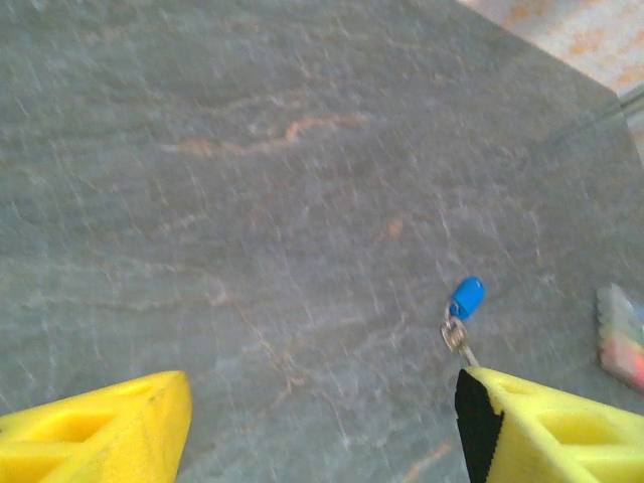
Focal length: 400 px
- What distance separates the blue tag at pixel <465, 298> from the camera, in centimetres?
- 33.7 centimetres
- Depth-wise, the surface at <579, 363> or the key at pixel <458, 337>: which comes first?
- the key at pixel <458, 337>
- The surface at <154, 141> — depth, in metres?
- 0.249 metres
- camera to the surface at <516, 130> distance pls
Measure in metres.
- 0.481 metres
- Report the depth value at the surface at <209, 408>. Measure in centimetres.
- 21.6 centimetres
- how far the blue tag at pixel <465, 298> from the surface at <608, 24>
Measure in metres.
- 0.529 metres
